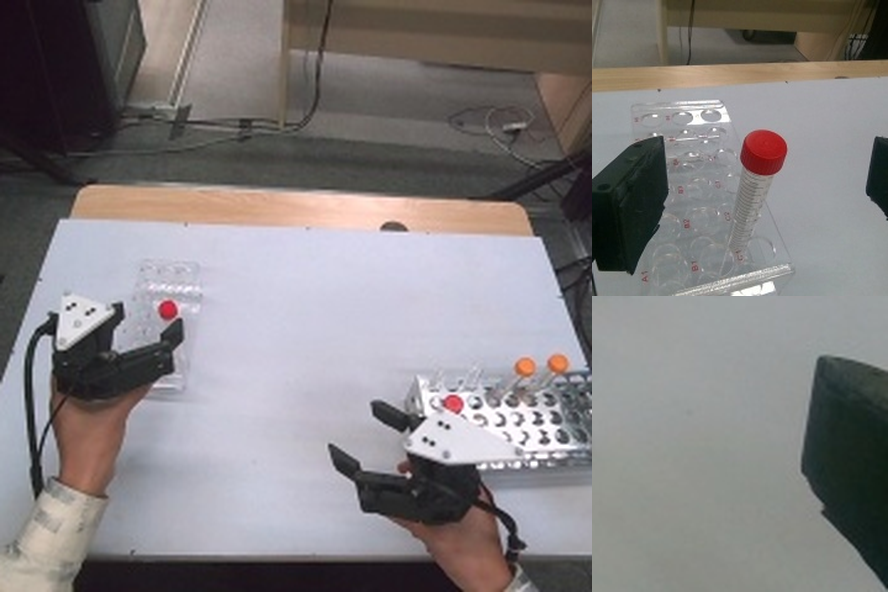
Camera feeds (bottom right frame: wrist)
**Question:** Could you work out the distance between the spot at pixel (x=815, y=552) and the spot at pixel (x=764, y=498) (cm)? Leave out the unit.
**Answer:** 3.1

**Question:** What distance separates the spot at pixel (x=685, y=514) from the camera (cm)? Leave out the unit.
**Answer:** 24.6

**Question:** What is the distance between the spot at pixel (x=835, y=376) and the spot at pixel (x=843, y=404), measured point to point (cm)? Leave out the unit.
**Answer:** 0.6

**Question:** Work out how far the spot at pixel (x=843, y=404) is from the camera's viewpoint. [cm] Leave out the unit.
**Answer:** 9.7

